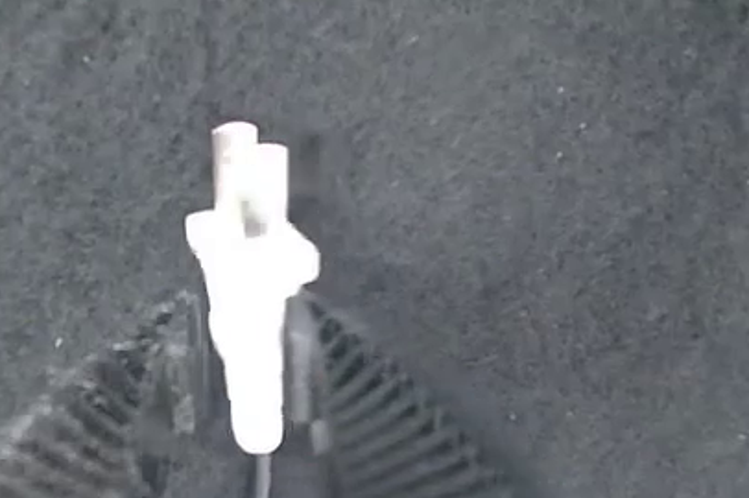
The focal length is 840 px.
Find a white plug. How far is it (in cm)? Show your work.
Position in the image: (255, 259)
Edge pixels: (208, 297), (318, 271)
Span in the image = √((318 - 208)² + (297 - 271)²) = 113 px
True span ≈ 1.6 cm
Depth = focal length · true span / span in the image = 840 · 1.6 / 113 = 11.9 cm
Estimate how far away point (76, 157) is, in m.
0.125
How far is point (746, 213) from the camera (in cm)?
14.2
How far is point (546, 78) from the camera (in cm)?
13.1
